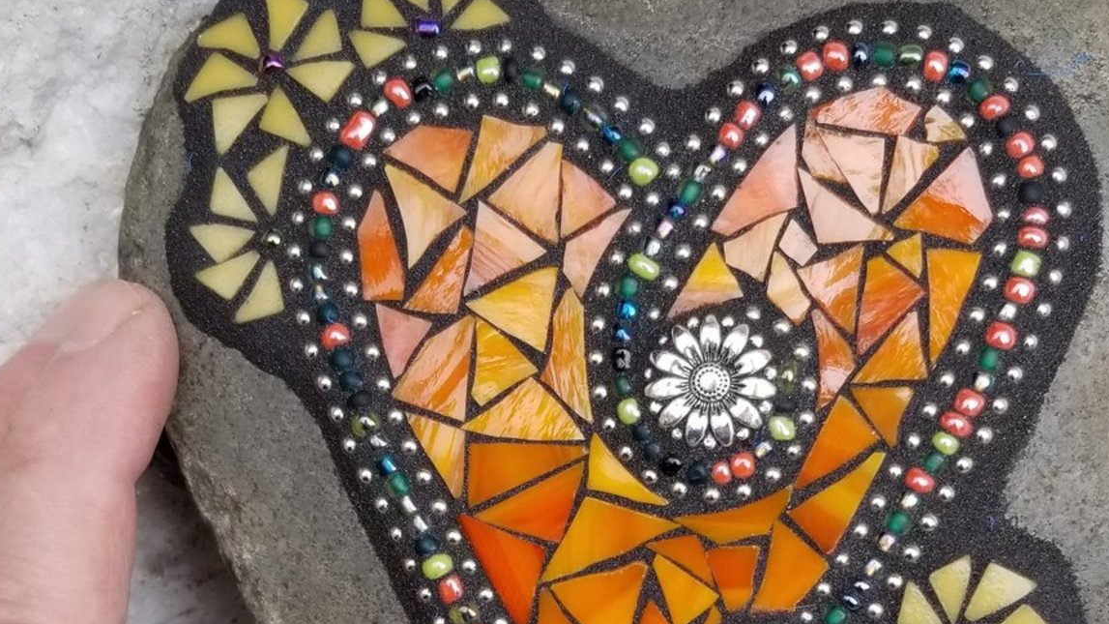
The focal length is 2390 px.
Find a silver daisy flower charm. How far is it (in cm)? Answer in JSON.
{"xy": [711, 383], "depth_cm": 39.4}
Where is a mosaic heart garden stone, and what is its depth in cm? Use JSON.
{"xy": [701, 456], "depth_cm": 39.6}
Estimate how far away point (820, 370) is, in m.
0.39
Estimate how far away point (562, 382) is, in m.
0.40
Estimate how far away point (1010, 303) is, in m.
0.39
